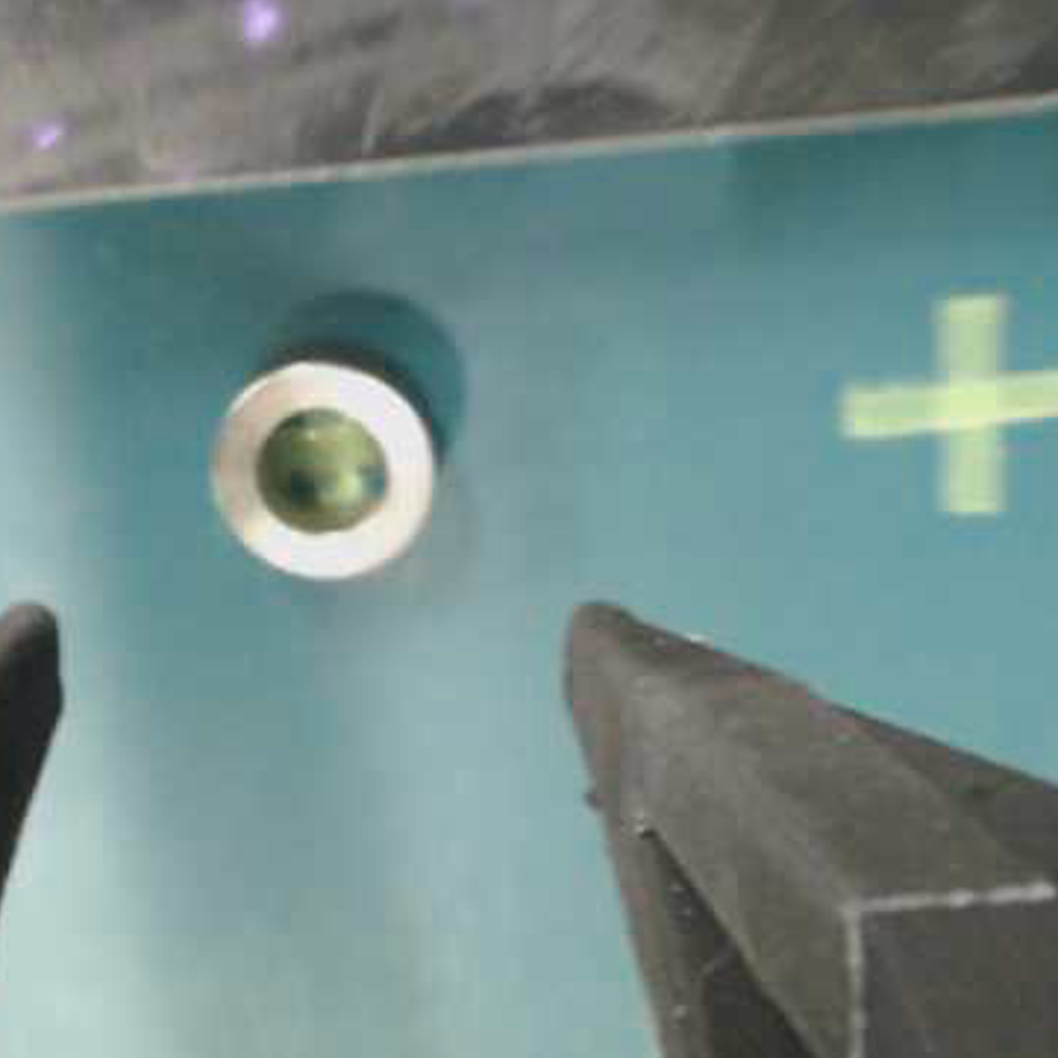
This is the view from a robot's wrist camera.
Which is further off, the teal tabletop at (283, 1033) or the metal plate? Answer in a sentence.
The teal tabletop, it's more distant.

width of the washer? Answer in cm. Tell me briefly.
Somewhere near 2.4 cm.

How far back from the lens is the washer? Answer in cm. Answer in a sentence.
It's 22.0 cm away.

